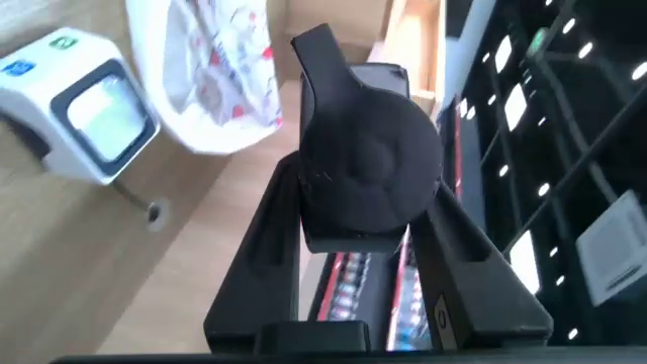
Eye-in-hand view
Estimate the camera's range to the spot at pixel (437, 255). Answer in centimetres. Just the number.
8.4
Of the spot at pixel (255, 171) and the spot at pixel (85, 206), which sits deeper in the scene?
spot at pixel (255, 171)
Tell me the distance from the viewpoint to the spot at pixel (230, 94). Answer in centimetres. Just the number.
57.5
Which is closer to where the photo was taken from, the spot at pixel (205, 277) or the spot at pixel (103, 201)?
spot at pixel (103, 201)
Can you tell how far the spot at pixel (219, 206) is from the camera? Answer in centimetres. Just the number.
63.5
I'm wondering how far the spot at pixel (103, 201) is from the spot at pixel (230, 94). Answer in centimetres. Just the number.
26.6
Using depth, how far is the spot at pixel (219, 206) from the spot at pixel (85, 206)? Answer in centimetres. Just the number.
26.2
